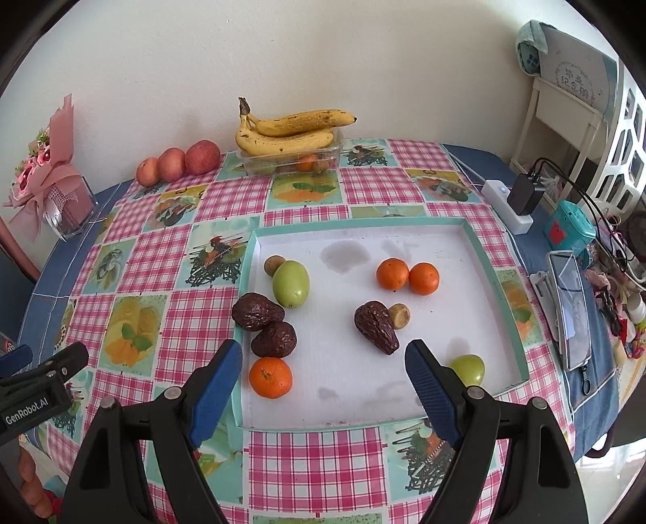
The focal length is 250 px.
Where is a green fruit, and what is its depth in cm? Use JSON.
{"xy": [290, 284], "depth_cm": 24.0}
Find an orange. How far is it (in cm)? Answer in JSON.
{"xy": [270, 375], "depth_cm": 19.4}
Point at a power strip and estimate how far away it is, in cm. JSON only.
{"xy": [494, 190], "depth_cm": 34.0}
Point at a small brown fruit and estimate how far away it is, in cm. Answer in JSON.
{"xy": [272, 263], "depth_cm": 27.1}
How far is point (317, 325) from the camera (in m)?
0.25
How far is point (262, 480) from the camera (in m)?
0.16
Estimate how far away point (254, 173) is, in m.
0.41
